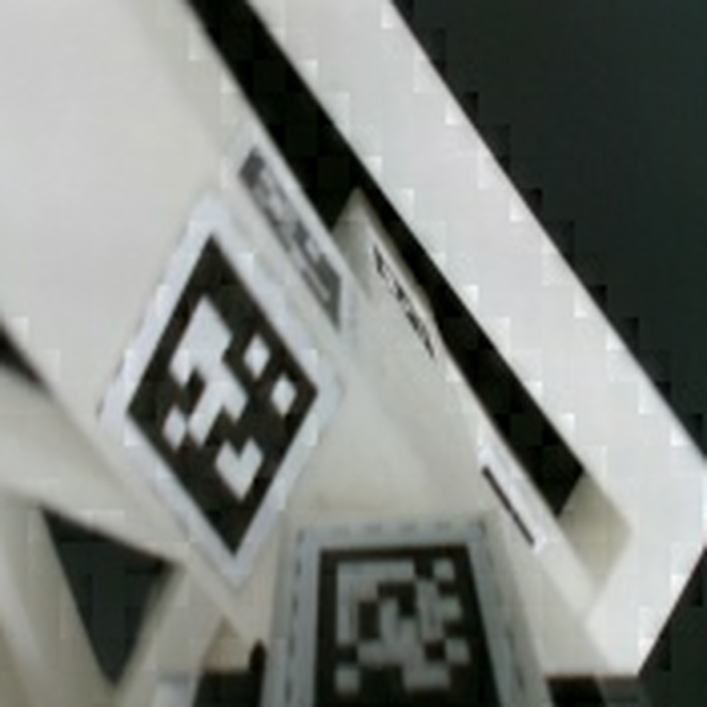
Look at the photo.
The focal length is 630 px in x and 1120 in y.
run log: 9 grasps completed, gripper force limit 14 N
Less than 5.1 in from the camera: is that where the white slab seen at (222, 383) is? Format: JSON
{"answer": true}
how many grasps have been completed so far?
9 grasps have been completed.
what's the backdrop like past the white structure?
It's a plain, dark, nearly black-green area with no clear detail.
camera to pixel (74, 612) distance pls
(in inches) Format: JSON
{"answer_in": 4.7}
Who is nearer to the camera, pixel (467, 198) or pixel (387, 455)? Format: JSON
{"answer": "pixel (387, 455)"}
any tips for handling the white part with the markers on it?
Grip it by a bare edge and keep the printed markers uncovered and unscuffed so they can still be read.
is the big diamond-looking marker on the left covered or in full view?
in full view
